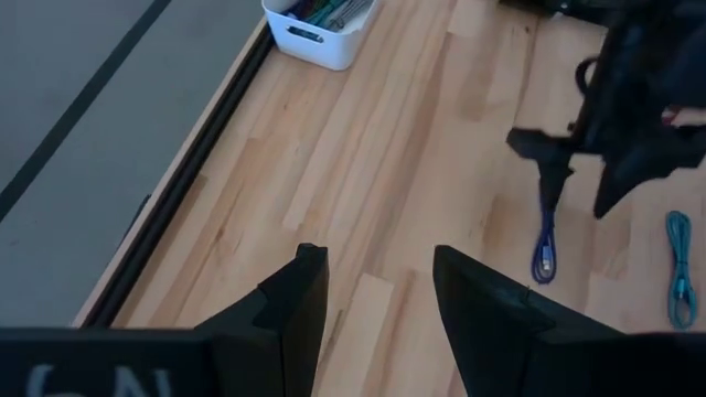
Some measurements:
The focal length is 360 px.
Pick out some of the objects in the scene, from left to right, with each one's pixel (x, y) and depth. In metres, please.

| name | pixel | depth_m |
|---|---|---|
| white plastic bin | [334, 51] | 0.504 |
| teal cable | [678, 226] | 0.485 |

